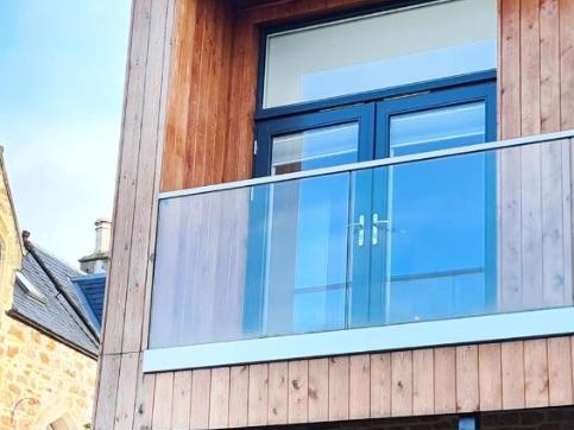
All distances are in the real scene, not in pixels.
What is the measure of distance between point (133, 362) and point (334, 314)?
1.50 metres

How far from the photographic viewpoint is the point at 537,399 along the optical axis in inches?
314

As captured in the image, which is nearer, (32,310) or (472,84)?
(472,84)

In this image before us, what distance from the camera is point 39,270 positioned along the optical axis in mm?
20854

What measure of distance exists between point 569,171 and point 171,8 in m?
3.45

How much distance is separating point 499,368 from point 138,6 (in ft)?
13.3

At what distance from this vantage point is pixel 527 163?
832 centimetres

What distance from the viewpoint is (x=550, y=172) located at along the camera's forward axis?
8.24 m

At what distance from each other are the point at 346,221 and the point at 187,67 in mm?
2193

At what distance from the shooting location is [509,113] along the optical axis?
31.5 ft

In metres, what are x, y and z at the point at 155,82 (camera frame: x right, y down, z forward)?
(-0.95, -0.95, 10.01)

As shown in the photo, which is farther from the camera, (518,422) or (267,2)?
(267,2)

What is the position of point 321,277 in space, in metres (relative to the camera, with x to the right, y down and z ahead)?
(0.22, 0.40, 8.77)

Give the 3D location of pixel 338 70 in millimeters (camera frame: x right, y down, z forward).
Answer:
(393, -1108, 10666)

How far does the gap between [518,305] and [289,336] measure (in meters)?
1.52

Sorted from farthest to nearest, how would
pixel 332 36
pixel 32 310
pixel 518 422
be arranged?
pixel 32 310 > pixel 332 36 > pixel 518 422

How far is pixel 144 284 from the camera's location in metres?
9.41

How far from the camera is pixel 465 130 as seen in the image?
997 centimetres

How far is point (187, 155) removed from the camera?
10.1 meters

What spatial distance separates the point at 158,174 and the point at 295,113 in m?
1.50

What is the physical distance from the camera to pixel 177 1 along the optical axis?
1024 cm

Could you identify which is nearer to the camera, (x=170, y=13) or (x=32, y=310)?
(x=170, y=13)

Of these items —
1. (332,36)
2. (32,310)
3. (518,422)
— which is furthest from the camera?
(32,310)
